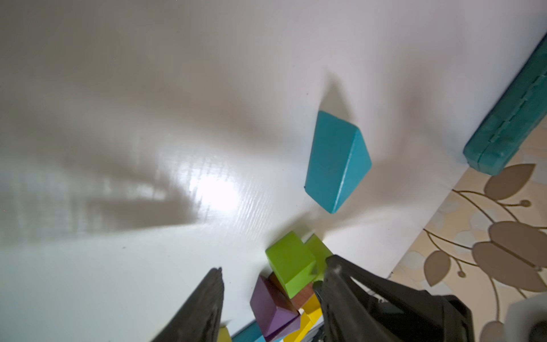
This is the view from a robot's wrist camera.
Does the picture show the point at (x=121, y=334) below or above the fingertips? The point at (x=121, y=334) appears below the fingertips in the picture.
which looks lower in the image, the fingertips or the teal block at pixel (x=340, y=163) In the image, the fingertips appear lower than the teal block at pixel (x=340, y=163).
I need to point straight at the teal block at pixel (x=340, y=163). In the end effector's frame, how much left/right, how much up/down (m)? The in-plane displacement from the gripper axis to the teal block at pixel (x=340, y=163) amounts to 0.040 meters right and 0.040 meters up.
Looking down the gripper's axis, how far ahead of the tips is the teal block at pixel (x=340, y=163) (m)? The forward offset of the teal block at pixel (x=340, y=163) from the gripper's fingertips along the gripper's axis is 0.040 meters.
